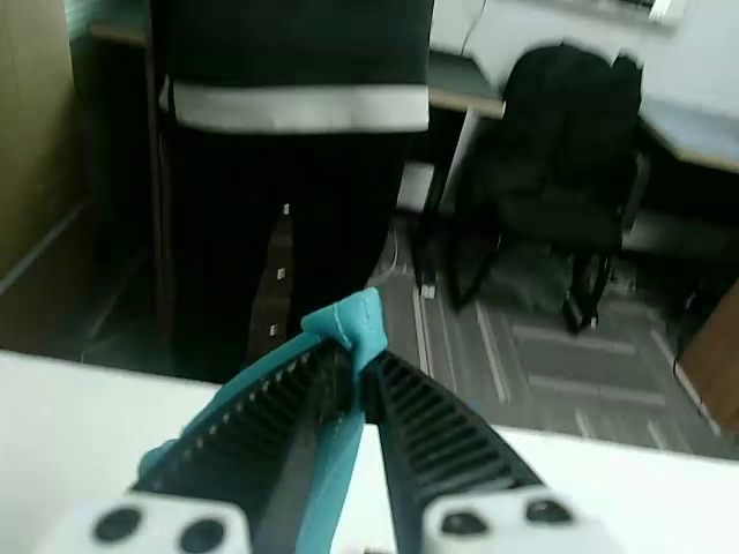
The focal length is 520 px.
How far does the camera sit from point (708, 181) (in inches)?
77.88

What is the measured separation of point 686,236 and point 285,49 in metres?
1.929

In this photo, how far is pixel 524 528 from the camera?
0.237 feet

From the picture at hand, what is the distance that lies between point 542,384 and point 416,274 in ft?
1.998

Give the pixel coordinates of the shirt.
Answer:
(352,321)

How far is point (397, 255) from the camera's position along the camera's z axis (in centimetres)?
203.8

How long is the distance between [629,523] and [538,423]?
1.080 metres

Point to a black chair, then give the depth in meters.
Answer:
(567, 196), 1.831 meters

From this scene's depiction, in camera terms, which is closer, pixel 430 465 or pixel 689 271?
pixel 430 465

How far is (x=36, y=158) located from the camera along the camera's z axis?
1348 millimetres

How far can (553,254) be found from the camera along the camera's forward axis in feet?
7.102

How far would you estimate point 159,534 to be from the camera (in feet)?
0.232

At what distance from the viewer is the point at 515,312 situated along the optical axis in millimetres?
1896

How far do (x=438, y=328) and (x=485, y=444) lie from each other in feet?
5.449

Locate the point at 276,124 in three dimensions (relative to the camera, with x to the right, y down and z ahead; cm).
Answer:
(-17.1, -25.4, 86.5)

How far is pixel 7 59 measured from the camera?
1167 mm

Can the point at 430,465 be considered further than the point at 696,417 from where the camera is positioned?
No

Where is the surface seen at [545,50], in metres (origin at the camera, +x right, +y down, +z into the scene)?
(0.583, -0.798, 1.836)

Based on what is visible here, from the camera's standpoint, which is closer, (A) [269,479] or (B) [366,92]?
(A) [269,479]
